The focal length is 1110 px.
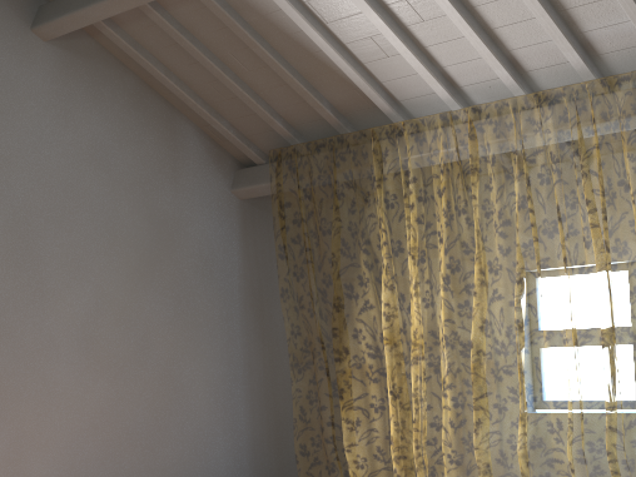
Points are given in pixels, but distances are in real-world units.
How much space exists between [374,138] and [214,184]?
18127 millimetres

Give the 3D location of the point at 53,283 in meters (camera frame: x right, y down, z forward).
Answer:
(-1.65, 0.28, 6.82)

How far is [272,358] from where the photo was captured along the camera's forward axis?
839 cm

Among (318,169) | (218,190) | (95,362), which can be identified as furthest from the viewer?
(318,169)

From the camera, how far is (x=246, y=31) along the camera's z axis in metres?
6.80

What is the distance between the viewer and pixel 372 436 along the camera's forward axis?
1716 cm

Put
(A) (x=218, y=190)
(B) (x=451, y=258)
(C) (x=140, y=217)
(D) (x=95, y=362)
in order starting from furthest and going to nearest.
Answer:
(B) (x=451, y=258)
(A) (x=218, y=190)
(C) (x=140, y=217)
(D) (x=95, y=362)

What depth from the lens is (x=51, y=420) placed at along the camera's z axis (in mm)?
6691

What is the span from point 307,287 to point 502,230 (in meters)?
3.87

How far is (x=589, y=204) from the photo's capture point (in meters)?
21.3

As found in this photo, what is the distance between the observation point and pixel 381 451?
55.9ft

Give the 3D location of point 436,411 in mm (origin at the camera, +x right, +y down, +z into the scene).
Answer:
(1716, 2527, 16374)

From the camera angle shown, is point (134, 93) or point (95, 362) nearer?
point (95, 362)

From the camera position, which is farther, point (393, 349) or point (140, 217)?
point (393, 349)

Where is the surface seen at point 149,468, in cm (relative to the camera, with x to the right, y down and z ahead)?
(-112, 154, 729)

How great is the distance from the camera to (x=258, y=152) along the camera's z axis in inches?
318

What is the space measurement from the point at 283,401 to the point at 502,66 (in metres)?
3.18

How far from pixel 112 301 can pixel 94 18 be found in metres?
1.81

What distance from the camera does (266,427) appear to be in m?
8.25

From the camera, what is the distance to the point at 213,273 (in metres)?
7.98

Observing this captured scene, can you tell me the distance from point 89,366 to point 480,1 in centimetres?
321

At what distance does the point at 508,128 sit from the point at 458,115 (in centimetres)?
84

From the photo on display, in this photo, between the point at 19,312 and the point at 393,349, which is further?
the point at 393,349
